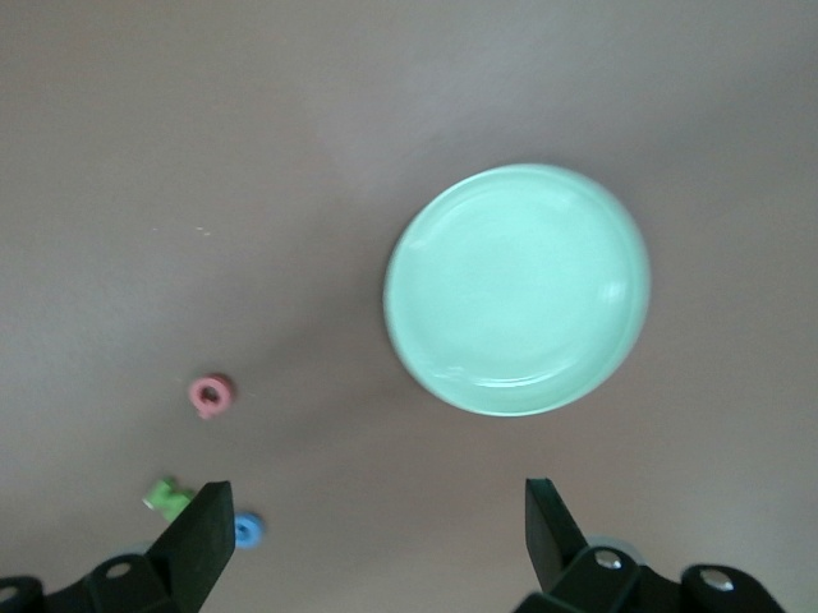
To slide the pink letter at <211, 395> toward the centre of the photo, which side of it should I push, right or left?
left
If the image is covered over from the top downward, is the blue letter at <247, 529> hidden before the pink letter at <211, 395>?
no
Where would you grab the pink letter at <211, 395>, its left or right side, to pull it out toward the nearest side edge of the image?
left
